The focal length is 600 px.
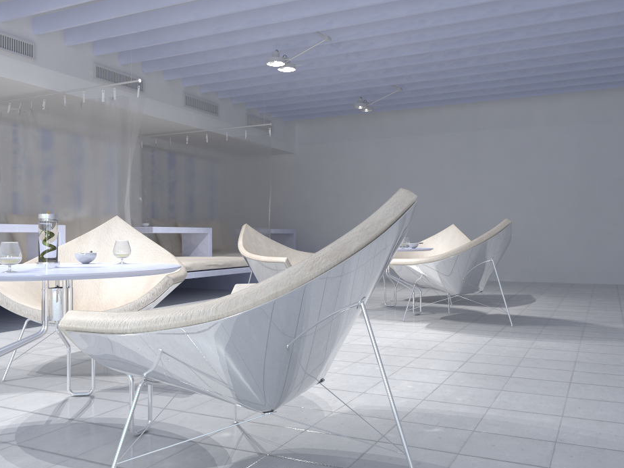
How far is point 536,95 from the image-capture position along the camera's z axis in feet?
25.4

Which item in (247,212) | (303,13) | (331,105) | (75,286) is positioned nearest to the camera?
(75,286)

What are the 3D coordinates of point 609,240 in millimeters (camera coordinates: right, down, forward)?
(3873, 79, 7776)

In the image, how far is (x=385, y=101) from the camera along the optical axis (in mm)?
8292

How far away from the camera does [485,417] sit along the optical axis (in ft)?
6.91

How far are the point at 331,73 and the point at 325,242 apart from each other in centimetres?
344

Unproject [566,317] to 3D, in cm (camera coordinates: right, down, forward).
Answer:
(199, 65, 466)

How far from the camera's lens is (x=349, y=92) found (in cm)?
778

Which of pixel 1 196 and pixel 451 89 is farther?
pixel 451 89

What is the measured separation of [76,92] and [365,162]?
4687 mm

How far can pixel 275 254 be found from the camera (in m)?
5.60

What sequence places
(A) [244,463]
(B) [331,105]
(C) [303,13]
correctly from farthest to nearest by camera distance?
(B) [331,105] → (C) [303,13] → (A) [244,463]

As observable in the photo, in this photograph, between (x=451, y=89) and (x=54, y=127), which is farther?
(x=451, y=89)

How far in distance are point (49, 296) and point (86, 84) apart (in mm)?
4398

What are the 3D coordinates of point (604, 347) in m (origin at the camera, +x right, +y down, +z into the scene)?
(1.66, 0.64, 3.39)

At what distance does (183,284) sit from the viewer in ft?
24.8

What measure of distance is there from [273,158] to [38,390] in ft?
25.4

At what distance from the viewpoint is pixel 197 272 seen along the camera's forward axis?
19.0ft

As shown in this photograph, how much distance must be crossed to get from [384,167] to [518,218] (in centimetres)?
211

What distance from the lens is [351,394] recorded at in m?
2.41

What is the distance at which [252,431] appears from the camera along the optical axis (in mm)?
1969

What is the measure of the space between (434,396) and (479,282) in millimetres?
2138
